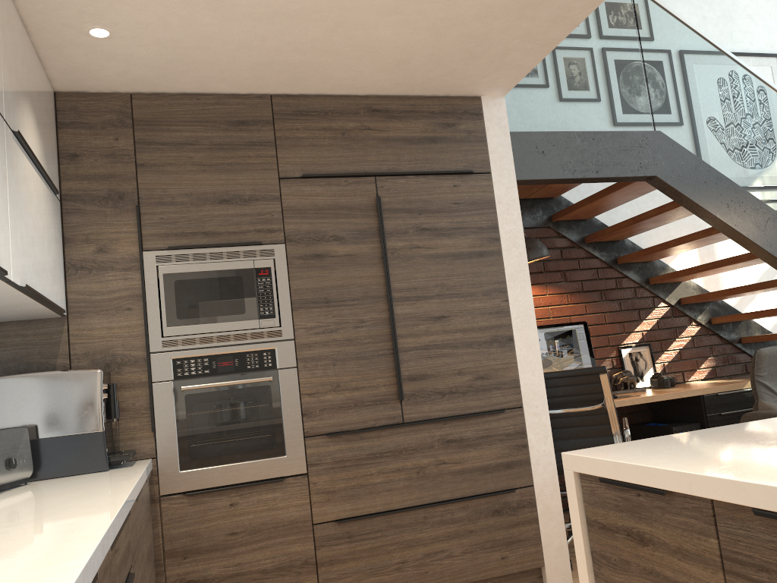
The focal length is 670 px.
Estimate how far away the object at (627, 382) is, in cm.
477.2
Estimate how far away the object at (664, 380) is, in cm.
482.4
